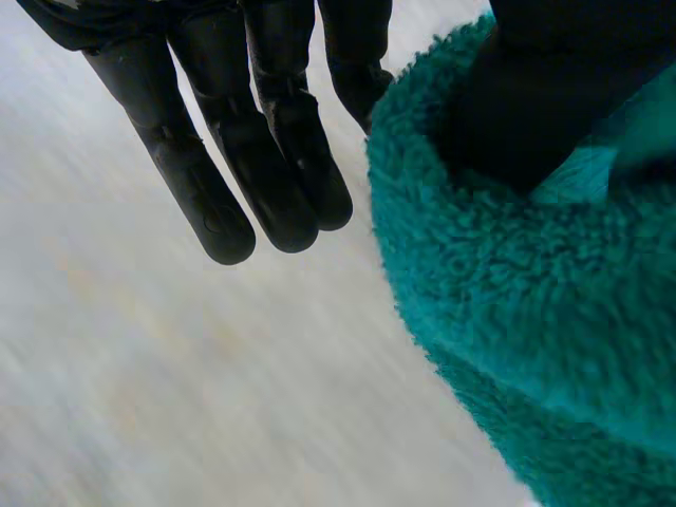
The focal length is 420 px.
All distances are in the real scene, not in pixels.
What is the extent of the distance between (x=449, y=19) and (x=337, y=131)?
0.273 m

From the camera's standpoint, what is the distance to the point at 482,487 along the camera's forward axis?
0.508m

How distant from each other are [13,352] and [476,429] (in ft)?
1.916

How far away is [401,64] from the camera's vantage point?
2.072 feet

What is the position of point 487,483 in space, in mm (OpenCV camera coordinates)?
(184, 281, 510)

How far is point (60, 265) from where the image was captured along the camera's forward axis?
0.530 m

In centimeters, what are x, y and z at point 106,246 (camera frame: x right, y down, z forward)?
(-30.5, -1.4, 54.0)

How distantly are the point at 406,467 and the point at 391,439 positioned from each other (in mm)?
37

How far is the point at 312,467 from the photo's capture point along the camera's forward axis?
1.639 ft

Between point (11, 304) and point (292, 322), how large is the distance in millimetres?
352

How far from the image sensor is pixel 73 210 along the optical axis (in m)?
0.547

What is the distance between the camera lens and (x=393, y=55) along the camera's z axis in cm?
63.6

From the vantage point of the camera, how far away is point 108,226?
0.546 metres

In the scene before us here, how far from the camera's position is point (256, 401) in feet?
1.676

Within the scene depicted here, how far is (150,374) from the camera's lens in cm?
50.9

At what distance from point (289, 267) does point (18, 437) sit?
37.6 cm

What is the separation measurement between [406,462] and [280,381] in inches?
7.24

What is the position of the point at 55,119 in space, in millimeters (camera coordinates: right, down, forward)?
(-395, -191, 573)
